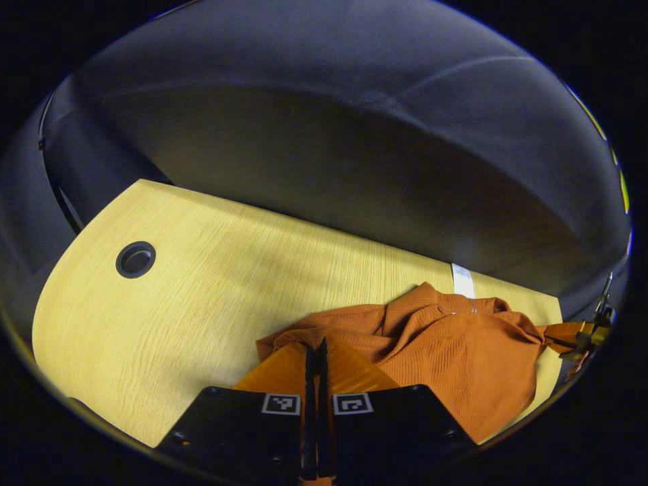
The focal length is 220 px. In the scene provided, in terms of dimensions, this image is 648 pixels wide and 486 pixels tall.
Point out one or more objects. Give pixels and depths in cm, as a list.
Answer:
- rust-orange knit garment [450,351]: 17.7 cm
- pale wooden table [213,283]: 20.7 cm

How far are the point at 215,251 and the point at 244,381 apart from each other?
186 mm

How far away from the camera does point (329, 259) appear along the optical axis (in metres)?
0.254

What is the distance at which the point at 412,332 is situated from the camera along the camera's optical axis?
18.7cm

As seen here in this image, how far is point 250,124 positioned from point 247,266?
0.539 ft

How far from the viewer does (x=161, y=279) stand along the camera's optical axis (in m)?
0.194

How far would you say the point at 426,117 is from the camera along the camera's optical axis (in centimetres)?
10.2

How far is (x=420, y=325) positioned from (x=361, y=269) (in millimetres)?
103

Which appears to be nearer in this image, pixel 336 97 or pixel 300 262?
pixel 336 97

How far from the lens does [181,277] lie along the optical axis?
0.665 feet

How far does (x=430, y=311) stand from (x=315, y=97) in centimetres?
24.4

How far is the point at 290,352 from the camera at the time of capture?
4.63 inches

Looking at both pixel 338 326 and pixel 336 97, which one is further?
pixel 338 326

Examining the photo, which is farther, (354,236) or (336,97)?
(354,236)

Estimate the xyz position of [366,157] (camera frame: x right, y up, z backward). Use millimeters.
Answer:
(32, 73, -149)

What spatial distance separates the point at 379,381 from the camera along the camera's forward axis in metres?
0.082

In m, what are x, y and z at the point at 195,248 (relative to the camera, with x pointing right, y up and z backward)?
(-0.154, -0.006, -0.227)

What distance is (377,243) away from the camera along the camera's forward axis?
0.941ft
